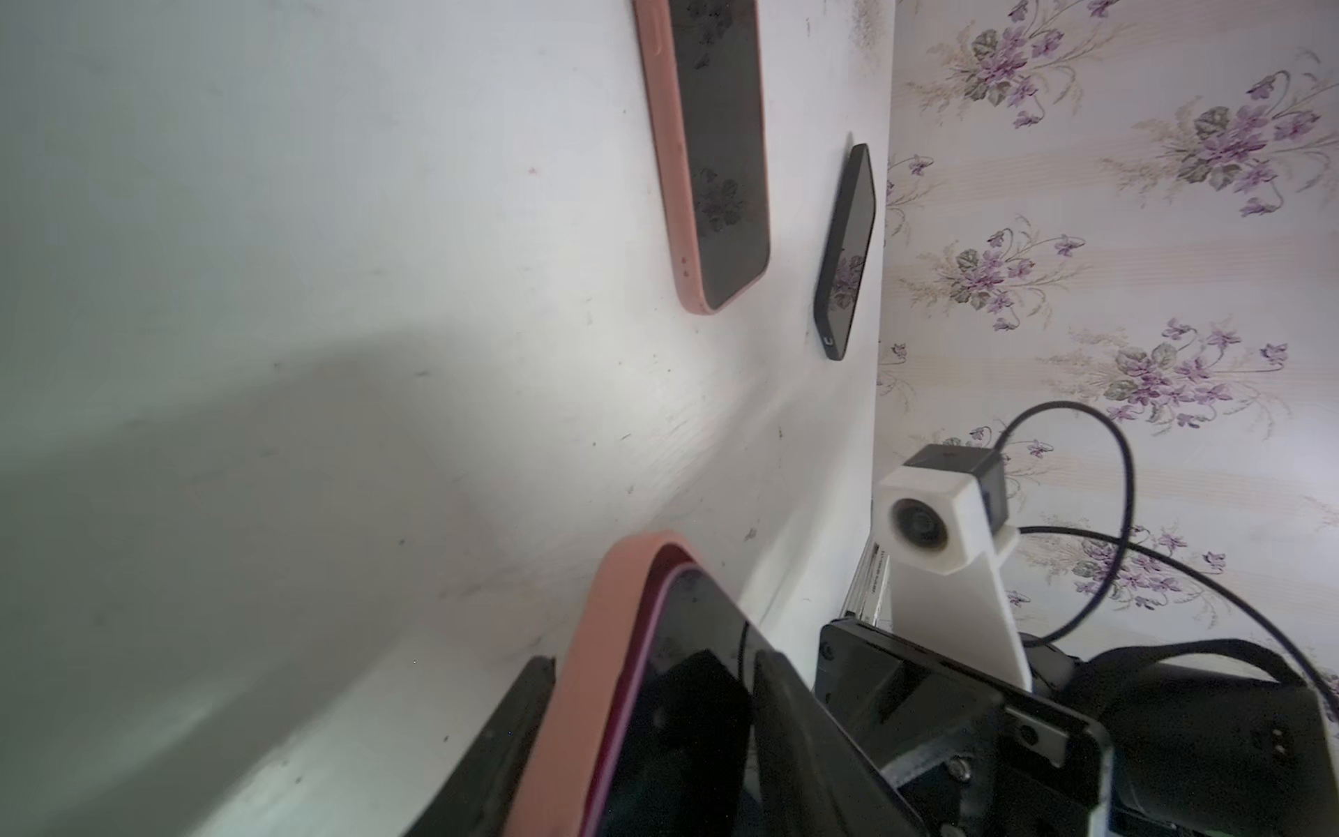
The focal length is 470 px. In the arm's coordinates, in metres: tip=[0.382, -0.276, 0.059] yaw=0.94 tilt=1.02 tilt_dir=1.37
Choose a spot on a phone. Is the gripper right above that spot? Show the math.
Phone: at (695, 688)
Spot straight below the gripper: (662, 679)
Error right in the image ≈ -0.005 m (measured in the arm's xy plane; from this camera angle, the point appears right of the landing spot)
Error up in the image ≈ 0.005 m
Image right, in the arm's axes = (cos(yaw), sin(yaw)) = (cos(0.94), sin(0.94)) = (0.590, 0.808)
Image up, in the arm's axes = (-sin(yaw), cos(yaw)) = (-0.808, 0.590)
Move = error right × image right + error up × image up = -0.005 × (0.590, 0.808) + 0.005 × (-0.808, 0.590) = (-0.007, -0.001) m
Goal = tip + move = (0.382, -0.276) + (-0.007, -0.001) = (0.375, -0.277) m
Distance to move = √((-0.007)² + (-0.001)²) = 0.007 m
Lined up (within 0.02 m)? 0.007 < 0.02, so yes
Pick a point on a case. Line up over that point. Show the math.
Case: at (580, 688)
Spot straight below the gripper: (662, 679)
Error right in the image ≈ -0.026 m
Error up in the image ≈ 0.016 m
Image right, in the arm's axes = (cos(yaw), sin(yaw)) = (cos(0.94), sin(0.94)) = (0.590, 0.808)
Image up, in the arm's axes = (-sin(yaw), cos(yaw)) = (-0.808, 0.590)
Move = error right × image right + error up × image up = -0.026 × (0.590, 0.808) + 0.016 × (-0.808, 0.590) = (-0.028, -0.012) m
Goal = tip + move = (0.382, -0.276) + (-0.028, -0.012) = (0.354, -0.288) m
Distance to move = √((-0.028)² + (-0.012)²) = 0.030 m
Lined up before the move (within 0.02 m)? 0.030 ≥ 0.02, so no
